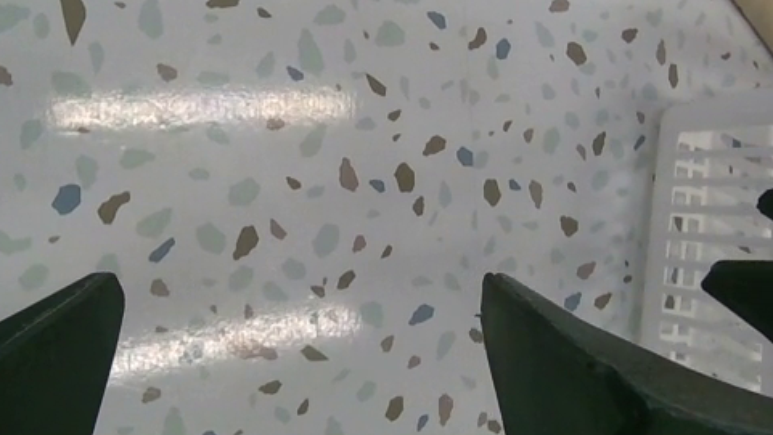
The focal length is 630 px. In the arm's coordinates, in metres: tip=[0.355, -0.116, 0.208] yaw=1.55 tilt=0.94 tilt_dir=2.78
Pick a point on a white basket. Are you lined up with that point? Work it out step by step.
White basket: pixel (717, 209)
Where the gripper would land, going straight down: (153, 234)
Error right in the picture ≈ 0.393 m
Error up in the picture ≈ 0.012 m
Picture right, in the arm's axes = (cos(yaw), sin(yaw)) = (cos(1.55), sin(1.55)) = (0.021, 1.000)
Picture up, in the arm's axes = (-sin(yaw), cos(yaw)) = (-1.000, 0.021)
Move = error right × picture right + error up × picture up = 0.393 × (0.021, 1.000) + 0.012 × (-1.000, 0.021) = (-0.004, 0.393) m
Target = tip + move = (0.355, -0.116) + (-0.004, 0.393) = (0.351, 0.277) m
Distance to move = √((-0.004)² + 0.393²) = 0.393 m
Lined up (within 0.02 m)? 0.393 ≥ 0.02, so no
